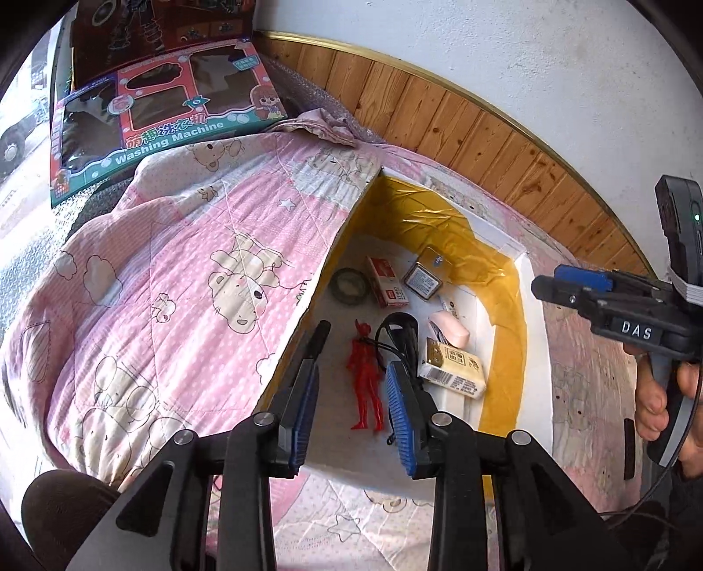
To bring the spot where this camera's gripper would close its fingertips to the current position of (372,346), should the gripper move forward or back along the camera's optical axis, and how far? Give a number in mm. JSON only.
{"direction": "forward", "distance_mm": 147}

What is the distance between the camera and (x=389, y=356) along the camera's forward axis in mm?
283

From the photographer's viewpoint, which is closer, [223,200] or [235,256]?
[235,256]

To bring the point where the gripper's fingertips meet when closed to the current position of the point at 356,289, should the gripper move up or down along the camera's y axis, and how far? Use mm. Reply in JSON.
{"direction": "up", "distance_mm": 44}

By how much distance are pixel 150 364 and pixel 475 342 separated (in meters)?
0.401

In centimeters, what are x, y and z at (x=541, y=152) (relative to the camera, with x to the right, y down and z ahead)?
(47.4, -36.2, 47.6)

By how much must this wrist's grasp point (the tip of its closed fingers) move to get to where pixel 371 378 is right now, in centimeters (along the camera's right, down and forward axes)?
(2.0, 4.7, 13.3)

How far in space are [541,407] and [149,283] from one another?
1.405 ft

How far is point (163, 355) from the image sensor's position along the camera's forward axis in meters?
0.219

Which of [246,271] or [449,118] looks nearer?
[246,271]

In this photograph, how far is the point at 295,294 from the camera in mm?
307

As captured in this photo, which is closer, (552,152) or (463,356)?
(463,356)

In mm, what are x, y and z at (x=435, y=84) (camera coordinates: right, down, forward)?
(191, -486, 453)

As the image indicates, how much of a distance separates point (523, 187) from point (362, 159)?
0.433 m

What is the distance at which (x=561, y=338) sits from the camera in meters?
0.421

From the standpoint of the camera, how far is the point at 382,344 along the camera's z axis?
0.911 feet

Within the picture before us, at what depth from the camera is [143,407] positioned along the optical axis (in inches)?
7.25

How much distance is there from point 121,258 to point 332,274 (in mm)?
275

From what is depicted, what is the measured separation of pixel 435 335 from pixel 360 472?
187 mm

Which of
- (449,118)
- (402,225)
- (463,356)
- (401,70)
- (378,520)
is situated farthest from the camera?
(449,118)

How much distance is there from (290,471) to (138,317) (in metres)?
0.275

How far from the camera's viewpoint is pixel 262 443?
6.6 cm

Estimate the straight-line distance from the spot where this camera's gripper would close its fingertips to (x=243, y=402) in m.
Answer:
0.151

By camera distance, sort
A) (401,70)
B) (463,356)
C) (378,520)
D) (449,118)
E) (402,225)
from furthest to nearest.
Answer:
(449,118)
(401,70)
(402,225)
(463,356)
(378,520)

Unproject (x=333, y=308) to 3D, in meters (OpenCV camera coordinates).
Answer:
(-0.020, 0.013, 0.308)

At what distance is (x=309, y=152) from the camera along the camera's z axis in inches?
19.25

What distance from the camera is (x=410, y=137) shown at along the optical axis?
0.578m
